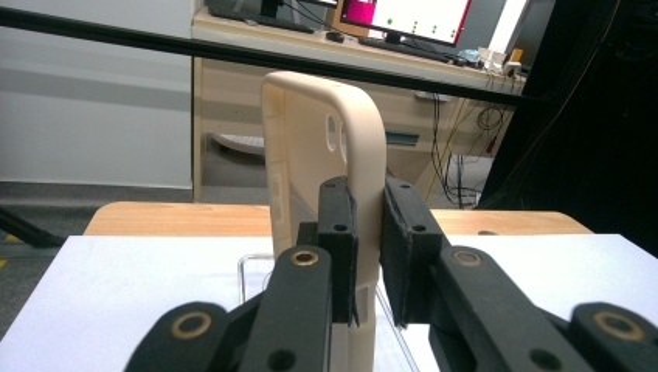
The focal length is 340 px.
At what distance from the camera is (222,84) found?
4.241 feet

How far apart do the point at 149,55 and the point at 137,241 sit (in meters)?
1.045

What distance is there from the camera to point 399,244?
8.2cm

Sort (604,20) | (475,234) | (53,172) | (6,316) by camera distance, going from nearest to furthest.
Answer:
(475,234) < (6,316) < (604,20) < (53,172)

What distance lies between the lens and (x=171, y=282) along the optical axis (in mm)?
310

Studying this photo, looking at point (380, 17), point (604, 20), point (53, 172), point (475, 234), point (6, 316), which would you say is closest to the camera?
point (475, 234)

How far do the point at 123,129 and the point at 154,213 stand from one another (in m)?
1.027

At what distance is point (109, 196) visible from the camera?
1.358 m

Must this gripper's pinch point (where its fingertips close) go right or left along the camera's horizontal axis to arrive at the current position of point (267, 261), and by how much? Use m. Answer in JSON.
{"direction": "left", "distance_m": 0.076}

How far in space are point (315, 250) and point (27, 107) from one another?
1.507 metres

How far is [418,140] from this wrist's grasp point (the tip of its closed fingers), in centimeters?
160.3

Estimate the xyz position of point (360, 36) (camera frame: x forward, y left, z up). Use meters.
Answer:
(1.734, -0.158, 0.772)

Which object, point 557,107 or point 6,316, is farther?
point 557,107

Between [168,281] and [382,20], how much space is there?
1.677 meters

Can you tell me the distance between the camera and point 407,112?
1.545 metres

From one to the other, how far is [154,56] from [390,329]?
122.3 centimetres

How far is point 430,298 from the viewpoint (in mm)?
77

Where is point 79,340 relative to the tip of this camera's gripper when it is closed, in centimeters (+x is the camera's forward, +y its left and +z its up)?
(13.5, 19.6, -10.8)

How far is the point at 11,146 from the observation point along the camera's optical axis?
1.186m

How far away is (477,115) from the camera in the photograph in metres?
1.653

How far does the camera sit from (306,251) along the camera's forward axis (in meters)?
0.074

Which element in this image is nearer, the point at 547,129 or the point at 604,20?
the point at 604,20

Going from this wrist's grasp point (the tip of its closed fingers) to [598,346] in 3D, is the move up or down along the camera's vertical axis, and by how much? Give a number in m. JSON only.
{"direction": "down", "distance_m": 0.017}

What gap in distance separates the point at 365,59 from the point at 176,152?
2.769ft

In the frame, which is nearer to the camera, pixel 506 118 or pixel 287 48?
pixel 287 48

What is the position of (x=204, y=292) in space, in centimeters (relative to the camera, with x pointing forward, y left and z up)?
(30.8, 11.6, -9.8)

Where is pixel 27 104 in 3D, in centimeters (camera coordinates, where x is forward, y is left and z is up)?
(113.4, 102.8, 27.6)
